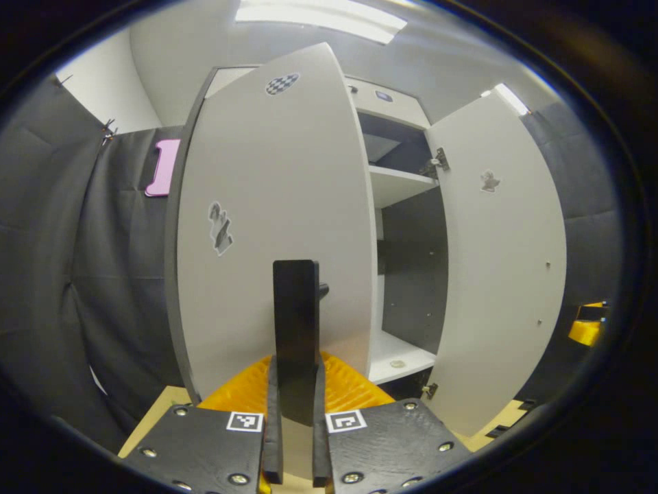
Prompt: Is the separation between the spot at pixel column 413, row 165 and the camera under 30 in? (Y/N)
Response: Y

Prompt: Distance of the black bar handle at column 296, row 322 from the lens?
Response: It's roughly 4.7 in from the lens.

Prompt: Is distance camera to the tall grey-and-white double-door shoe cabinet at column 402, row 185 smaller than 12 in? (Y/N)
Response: N

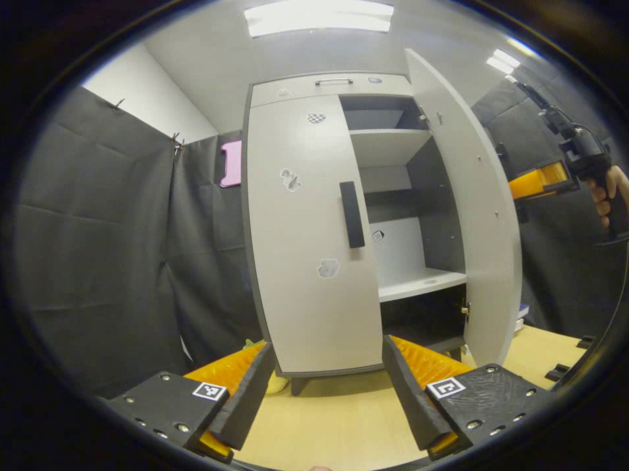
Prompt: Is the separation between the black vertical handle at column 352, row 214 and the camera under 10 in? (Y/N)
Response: N

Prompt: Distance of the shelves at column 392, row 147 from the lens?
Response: It's roughly 22.7 in from the lens.

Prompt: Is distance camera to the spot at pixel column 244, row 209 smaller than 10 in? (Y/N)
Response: N

